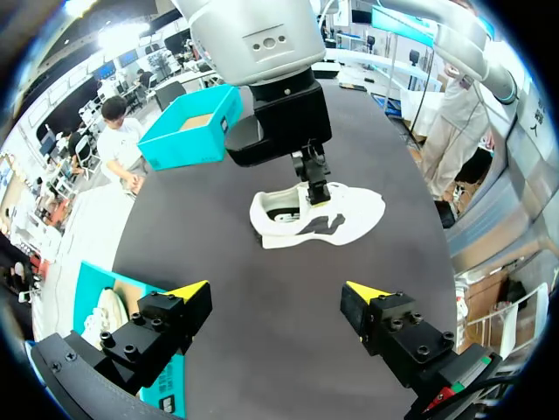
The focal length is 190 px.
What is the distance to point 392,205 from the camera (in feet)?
1.353

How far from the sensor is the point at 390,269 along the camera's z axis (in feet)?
1.094

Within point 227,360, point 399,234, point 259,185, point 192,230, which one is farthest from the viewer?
point 259,185

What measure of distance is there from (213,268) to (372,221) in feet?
1.167

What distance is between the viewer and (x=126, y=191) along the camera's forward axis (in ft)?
3.415

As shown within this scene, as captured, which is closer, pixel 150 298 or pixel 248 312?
pixel 150 298

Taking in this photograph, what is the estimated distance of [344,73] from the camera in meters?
3.079

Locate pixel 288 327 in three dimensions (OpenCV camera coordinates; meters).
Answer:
(0.020, 0.214, 0.301)

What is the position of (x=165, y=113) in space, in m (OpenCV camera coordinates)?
(-0.470, -0.420, 0.583)

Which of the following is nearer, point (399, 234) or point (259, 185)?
point (399, 234)

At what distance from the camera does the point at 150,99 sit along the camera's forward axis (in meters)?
3.903

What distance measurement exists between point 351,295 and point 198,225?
42.1cm

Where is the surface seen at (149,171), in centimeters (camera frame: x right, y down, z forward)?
(-50.4, -16.9, 58.6)

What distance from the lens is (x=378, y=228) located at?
38.5cm

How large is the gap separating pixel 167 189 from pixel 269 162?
1.118 feet

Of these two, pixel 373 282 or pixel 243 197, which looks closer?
pixel 373 282

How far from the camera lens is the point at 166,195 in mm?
505

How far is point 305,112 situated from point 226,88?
70.9cm

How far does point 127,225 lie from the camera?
18.30 inches

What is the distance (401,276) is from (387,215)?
15.2 cm

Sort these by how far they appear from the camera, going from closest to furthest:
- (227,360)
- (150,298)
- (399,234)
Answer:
(150,298)
(227,360)
(399,234)

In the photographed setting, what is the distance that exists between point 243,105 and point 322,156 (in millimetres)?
753

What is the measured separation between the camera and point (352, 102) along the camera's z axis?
2.299 ft
